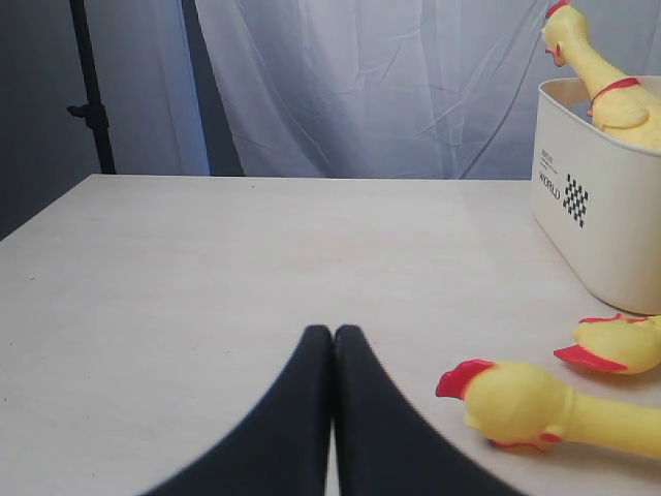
(1) Which is at less depth: the spot at pixel (206, 371) or the spot at pixel (397, 292)?
Solution: The spot at pixel (206, 371).
(2) Report the point-to-point distance between the spot at pixel (283, 448) and the spot at pixel (378, 403).
Solution: About 1.9 cm apart.
(3) Depth reading at the spot at pixel (37, 458)?
Solution: I'd estimate 32.5 cm.
(4) What distance is the spot at pixel (577, 308) from the camera at?
Solution: About 44.0 cm.
(5) Tell me the distance from the camera to the spot at pixel (283, 448).
Solution: It's 6.9 cm away.
(6) Estimate depth: the spot at pixel (378, 403).
Solution: That's 8.2 cm.
